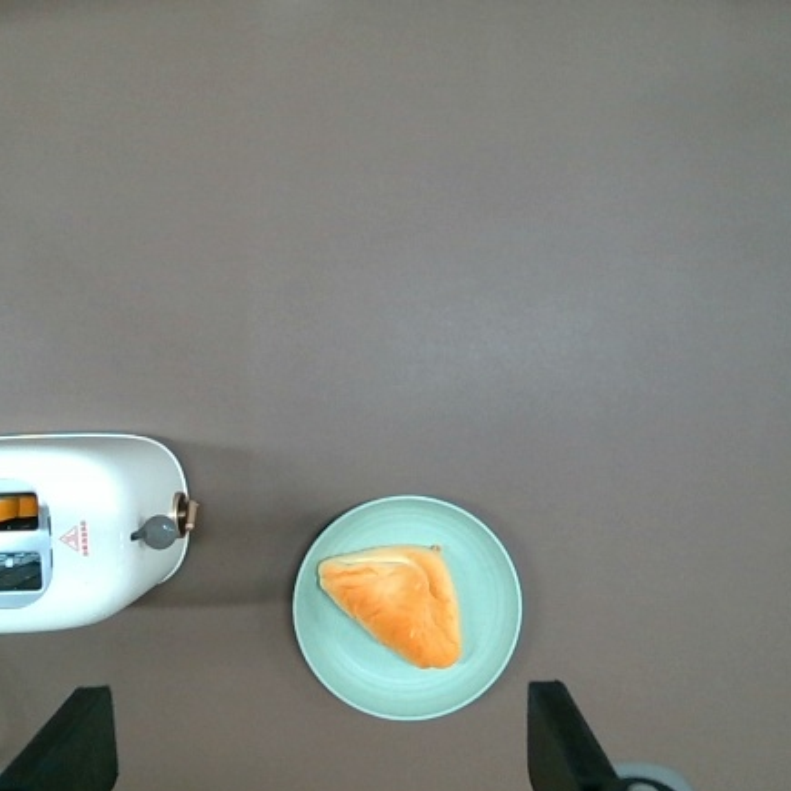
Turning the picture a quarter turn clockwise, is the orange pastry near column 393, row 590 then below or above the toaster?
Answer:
Below
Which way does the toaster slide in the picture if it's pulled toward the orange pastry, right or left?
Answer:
Right
